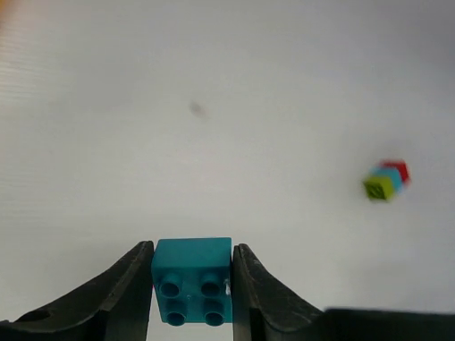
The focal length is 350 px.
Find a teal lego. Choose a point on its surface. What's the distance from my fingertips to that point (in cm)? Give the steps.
Where the fingertips would meet: at (189, 251), depth ~ 14.9 cm
Teal lego: at (192, 279), depth ~ 13.3 cm
Ahead = object depth - fingertip depth = 13.3 - 14.9 = -1.6 cm
Right of the fingertips ~ 0.2 cm
Down from the fingertips ~ 0.9 cm
Distance = sqrt(ahead**2 + right**2 + down**2) = sqrt((-1.6)**2 + 0.2**2 + 0.9**2) = 1.8 cm
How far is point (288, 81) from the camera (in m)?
0.408
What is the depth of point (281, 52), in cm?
39.7
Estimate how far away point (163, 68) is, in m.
0.333
